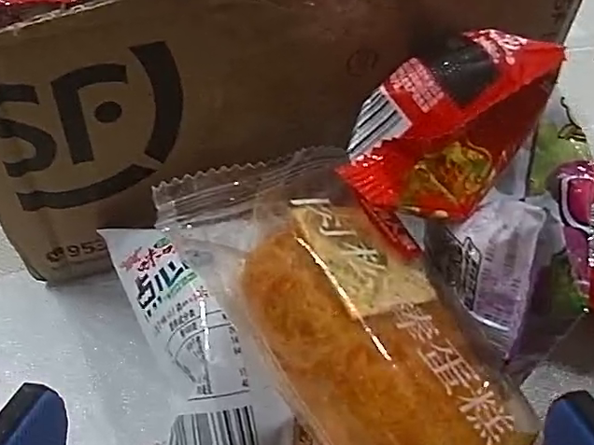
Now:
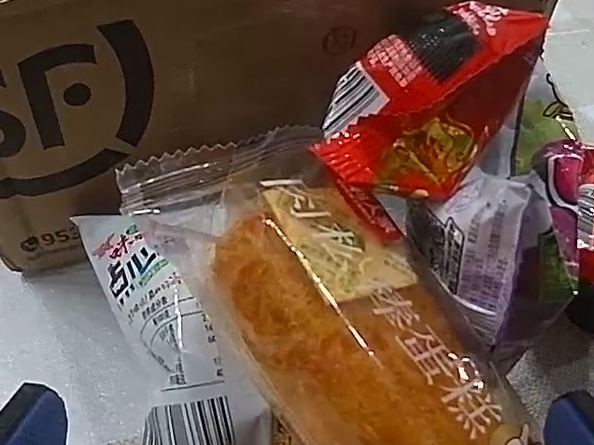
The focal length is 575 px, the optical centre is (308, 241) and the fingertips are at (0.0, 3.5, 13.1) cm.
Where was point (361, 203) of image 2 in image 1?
[384, 222]
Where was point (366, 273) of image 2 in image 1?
[389, 289]
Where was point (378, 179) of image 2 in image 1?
[401, 200]
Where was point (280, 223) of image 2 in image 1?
[309, 240]
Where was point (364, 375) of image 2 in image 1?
[386, 385]
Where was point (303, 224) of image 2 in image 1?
[330, 242]
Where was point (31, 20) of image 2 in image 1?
[65, 39]
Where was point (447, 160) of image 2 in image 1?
[466, 182]
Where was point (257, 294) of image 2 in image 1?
[285, 307]
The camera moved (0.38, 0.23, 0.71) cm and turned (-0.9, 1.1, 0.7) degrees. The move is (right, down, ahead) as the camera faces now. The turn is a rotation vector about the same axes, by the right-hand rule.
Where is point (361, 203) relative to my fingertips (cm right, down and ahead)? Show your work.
Same point in image 1: (384, 222)
Lens distortion: small
With the camera's turn undone = (384, 222) rotated by (0.9, -1.1, -0.7) degrees = (373, 212)
Shift in x = 373 - 361 = 12 px
Pixels from centre = 373 - 308 = 65 px
Depth = (focal length * move right - pixels from centre * move ahead) / shift = (575 * 0.38 - 65 * 0.71) / 12 = (218.5 - 46.15) / 12 = 172.35 / 12 = 14.4 cm
Right of the camera = (x - centre x) * depth / focal length = (361 - 308) * 14.4 / 575 = 1.3 cm
Down from the camera = (y - centre y) * depth / focal length = (203 - 241) * 14.4 / 575 = -1.0 cm
Offset = (right, down, depth) - fingertips = (1.3, -1.0, 14.4) - (0.0, 3.5, 13.1) = (1.3, -4.5, 1.3) cm
Would closing now pinch that exact spot? no
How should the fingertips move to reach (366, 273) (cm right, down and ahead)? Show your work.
Same point in image 1: (389, 289)
Lens distortion: small
With the camera's turn undone = (389, 289) rotated by (0.9, -1.1, -0.7) degrees = (378, 279)
Shift in x = 378 - 366 = 12 px
Pixels from centre = 378 - 308 = 70 px
Depth = (focal length * move right - pixels from centre * move ahead) / shift = (575 * 0.38 - 70 * 0.71) / 12 = (218.5 - 49.7) / 12 = 168.8 / 12 = 14.1 cm
Right of the camera = (x - centre x) * depth / focal length = (366 - 308) * 14.1 / 575 = 1.4 cm
Down from the camera = (y - centre y) * depth / focal length = (273 - 241) * 14.1 / 575 = 0.8 cm
Offset = (right, down, depth) - fingertips = (1.4, 0.8, 14.1) - (0.0, 3.5, 13.1) = (1.4, -2.7, 1.0) cm
Would closing now pinch that exact spot? no
